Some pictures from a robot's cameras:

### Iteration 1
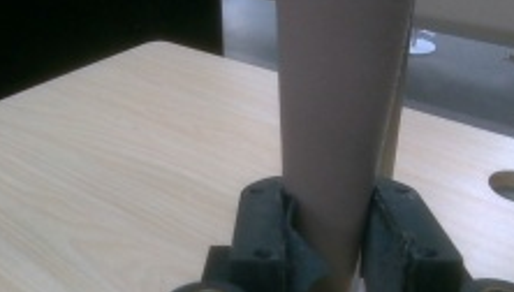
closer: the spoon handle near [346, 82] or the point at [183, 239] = The spoon handle near [346, 82].

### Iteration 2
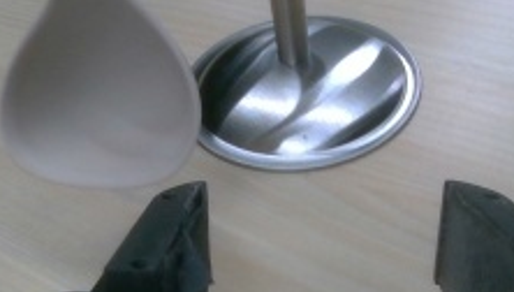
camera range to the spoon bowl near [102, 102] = 8 inches.
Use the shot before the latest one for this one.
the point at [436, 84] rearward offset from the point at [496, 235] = 70 inches.
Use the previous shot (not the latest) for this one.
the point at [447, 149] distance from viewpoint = 19 inches.
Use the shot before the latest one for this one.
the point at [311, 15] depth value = 3 inches.
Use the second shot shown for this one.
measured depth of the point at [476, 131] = 11 inches.
